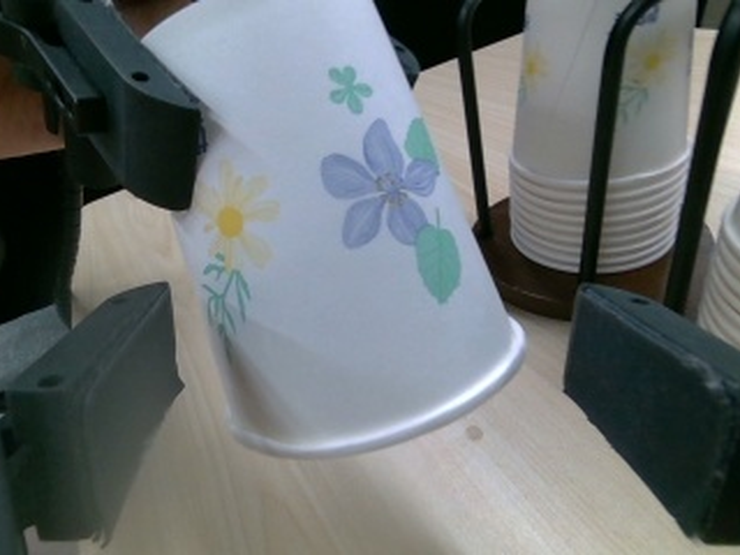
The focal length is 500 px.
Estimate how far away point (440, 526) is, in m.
0.164
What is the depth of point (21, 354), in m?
1.449
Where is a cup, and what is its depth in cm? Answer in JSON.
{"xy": [368, 338], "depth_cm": 9.1}
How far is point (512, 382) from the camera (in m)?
0.202
